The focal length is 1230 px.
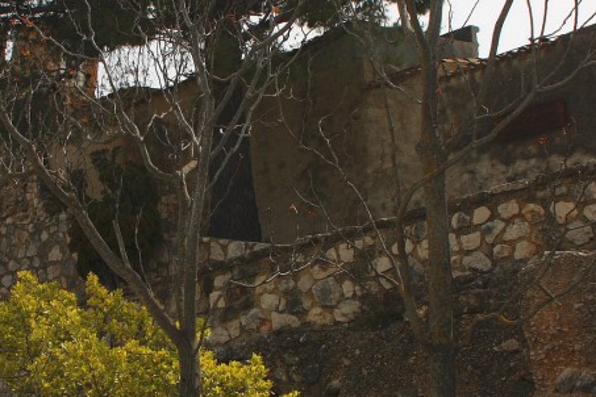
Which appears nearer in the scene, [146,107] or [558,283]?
[558,283]

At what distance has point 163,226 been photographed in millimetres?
13144

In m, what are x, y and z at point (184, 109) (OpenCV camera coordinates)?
(-1.38, -1.08, 14.86)

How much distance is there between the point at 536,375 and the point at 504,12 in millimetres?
2347

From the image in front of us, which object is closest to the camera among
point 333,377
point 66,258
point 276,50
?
point 333,377

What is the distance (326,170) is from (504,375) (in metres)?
6.57

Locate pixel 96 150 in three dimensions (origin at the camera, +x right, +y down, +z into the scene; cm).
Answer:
(-243, -58, 1469)

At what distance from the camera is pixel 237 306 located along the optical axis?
1057 cm

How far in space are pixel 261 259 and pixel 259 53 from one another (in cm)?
275

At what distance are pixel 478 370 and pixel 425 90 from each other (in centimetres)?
192

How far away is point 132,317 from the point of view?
9182 millimetres

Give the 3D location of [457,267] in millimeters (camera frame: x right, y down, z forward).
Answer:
(1175, 514, 9190)

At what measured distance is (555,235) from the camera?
857 cm

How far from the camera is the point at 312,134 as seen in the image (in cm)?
1470

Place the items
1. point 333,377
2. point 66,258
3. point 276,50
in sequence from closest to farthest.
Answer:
point 333,377, point 276,50, point 66,258

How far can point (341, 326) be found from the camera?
9652mm

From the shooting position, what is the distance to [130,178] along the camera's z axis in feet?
42.2

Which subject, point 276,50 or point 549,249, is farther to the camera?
point 276,50

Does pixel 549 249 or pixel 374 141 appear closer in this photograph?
pixel 549 249

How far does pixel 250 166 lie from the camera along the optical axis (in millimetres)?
15182

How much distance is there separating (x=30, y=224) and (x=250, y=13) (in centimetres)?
474

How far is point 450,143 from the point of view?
8470 millimetres

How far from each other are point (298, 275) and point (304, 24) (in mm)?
3006
